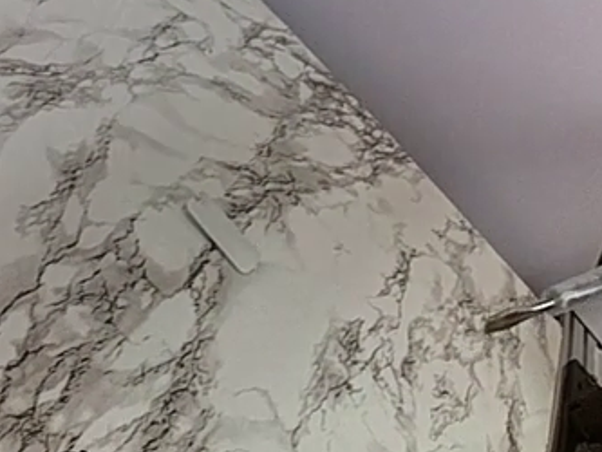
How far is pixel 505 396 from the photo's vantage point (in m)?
0.502

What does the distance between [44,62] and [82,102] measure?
0.041m

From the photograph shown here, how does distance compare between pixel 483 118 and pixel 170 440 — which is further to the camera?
pixel 483 118

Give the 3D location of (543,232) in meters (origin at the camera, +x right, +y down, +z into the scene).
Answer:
(0.288, 0.011, 0.689)

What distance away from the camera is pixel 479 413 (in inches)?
18.13

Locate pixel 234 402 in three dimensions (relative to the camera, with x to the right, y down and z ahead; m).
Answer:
(-0.037, 0.096, 0.323)

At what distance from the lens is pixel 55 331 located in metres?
0.278

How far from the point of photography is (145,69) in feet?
1.509

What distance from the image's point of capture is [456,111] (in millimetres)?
692

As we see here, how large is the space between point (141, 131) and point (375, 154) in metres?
0.292

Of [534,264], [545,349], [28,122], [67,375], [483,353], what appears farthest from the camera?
[534,264]

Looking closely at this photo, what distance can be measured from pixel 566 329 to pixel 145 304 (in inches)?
21.48

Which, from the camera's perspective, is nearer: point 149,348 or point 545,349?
point 149,348

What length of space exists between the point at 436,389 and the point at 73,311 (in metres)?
0.277

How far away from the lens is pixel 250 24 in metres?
0.641

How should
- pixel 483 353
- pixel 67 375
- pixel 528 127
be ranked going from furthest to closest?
pixel 528 127
pixel 483 353
pixel 67 375

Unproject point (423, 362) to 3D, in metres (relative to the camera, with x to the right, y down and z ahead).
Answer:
(0.094, 0.106, 0.459)

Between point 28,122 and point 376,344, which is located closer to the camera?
point 28,122

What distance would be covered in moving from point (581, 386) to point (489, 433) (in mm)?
199

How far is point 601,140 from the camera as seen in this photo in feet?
2.059

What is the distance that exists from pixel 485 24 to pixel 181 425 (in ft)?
1.814

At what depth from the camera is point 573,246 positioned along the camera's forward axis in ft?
2.222

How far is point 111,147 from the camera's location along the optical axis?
1.254 ft
